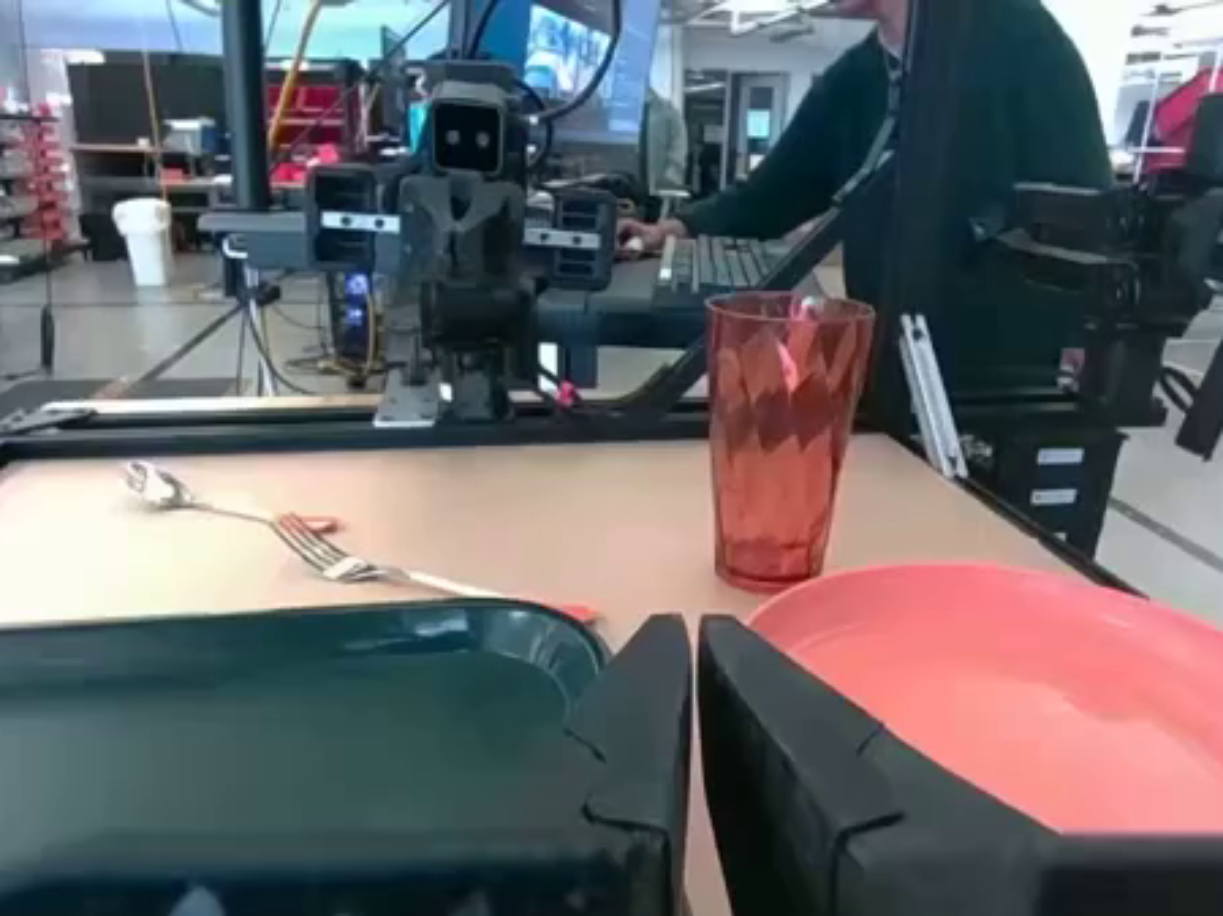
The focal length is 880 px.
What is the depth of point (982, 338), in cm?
79.6
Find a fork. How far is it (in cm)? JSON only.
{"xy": [338, 566], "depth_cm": 51.7}
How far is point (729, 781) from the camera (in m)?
0.085
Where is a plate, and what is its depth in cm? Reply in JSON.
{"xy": [1110, 710], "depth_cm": 39.7}
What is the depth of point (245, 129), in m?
1.067
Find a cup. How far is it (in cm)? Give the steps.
Location: (789, 341)
Edges: (710, 443), (846, 443)
Span in the image = 846 - 710 = 136 px
Actual span ~ 7.3 cm
Distance from the camera = focal length * actual span / span in the image = 880 * 7.3 / 136 = 47.2 cm
